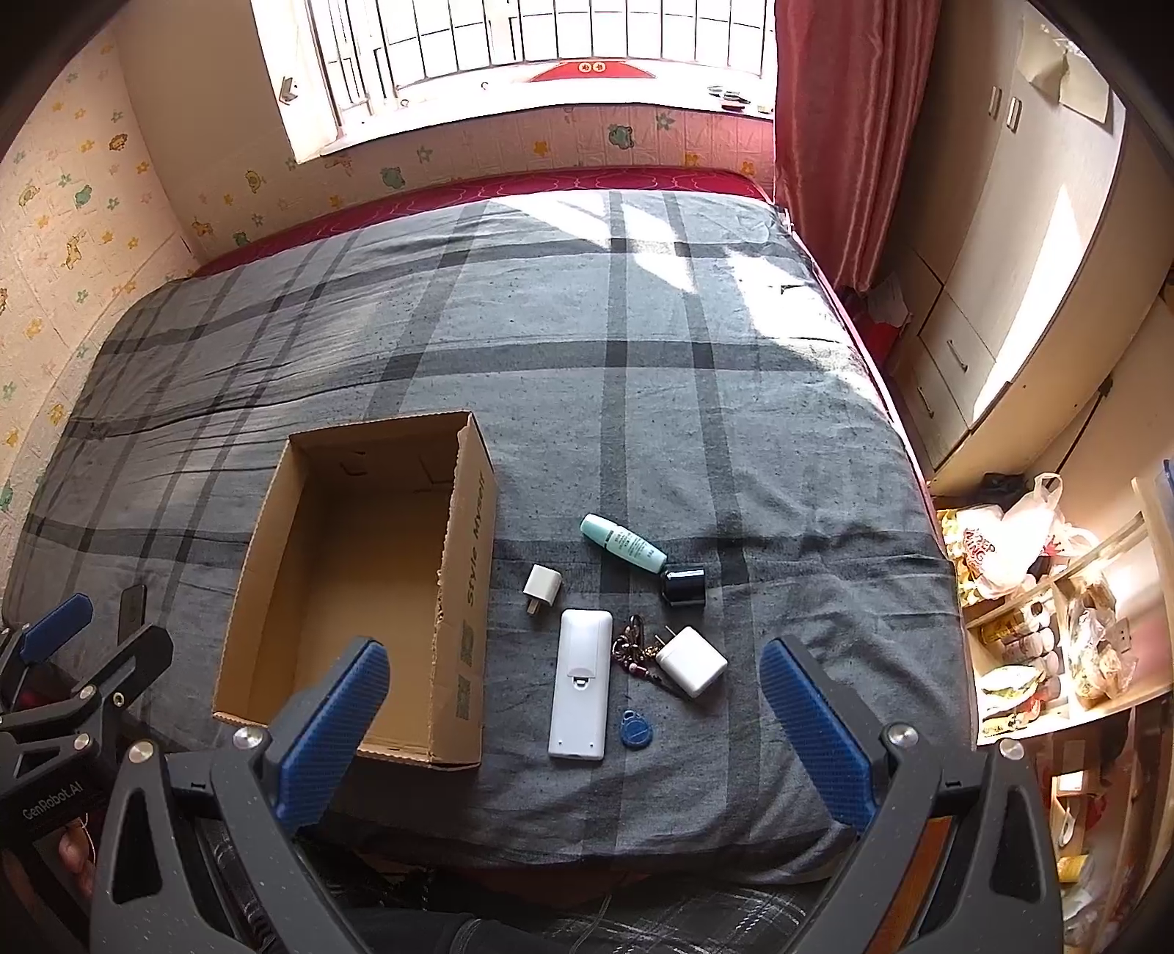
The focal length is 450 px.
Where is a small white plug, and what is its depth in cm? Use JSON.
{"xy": [544, 581], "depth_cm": 40.5}
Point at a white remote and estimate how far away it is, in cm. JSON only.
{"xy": [585, 641], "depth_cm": 38.5}
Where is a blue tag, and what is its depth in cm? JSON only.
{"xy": [633, 726], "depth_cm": 34.8}
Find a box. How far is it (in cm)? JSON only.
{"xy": [373, 538], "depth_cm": 46.2}
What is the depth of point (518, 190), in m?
0.966
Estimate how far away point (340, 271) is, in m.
0.769
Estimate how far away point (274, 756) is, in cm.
6.5
